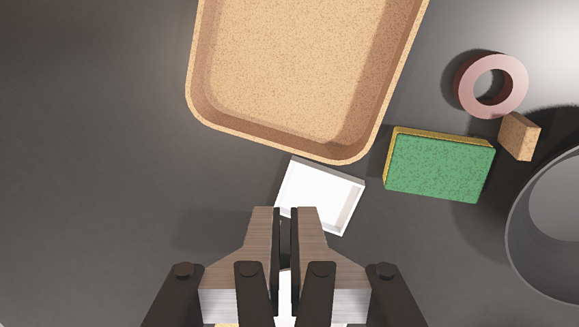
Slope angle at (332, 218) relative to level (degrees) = 0
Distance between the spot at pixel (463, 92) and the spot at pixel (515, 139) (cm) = 5.8
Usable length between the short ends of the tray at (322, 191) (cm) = 7.4
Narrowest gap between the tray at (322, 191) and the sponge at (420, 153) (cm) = 1.9
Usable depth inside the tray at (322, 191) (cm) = 1.2
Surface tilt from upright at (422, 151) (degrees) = 90
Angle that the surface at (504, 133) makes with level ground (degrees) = 90
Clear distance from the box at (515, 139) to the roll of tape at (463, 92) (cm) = 0.5
